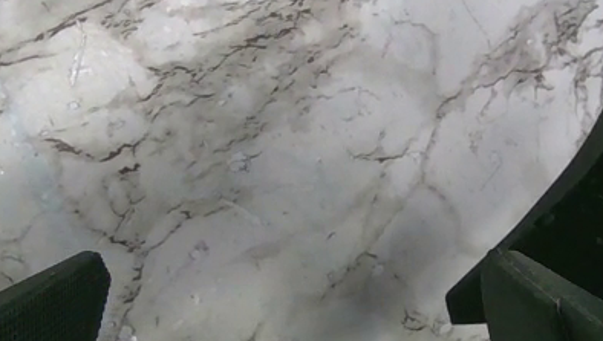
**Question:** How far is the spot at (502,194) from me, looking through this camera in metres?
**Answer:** Around 0.303 m.

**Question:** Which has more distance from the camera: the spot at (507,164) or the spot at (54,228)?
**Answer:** The spot at (507,164).

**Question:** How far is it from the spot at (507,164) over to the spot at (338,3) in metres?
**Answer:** Around 0.112 m.

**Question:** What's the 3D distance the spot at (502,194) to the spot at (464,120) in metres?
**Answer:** Around 0.041 m.

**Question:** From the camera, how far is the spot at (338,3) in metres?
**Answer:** Around 0.258 m.

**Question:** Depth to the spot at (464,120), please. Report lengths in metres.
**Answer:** Around 0.292 m.

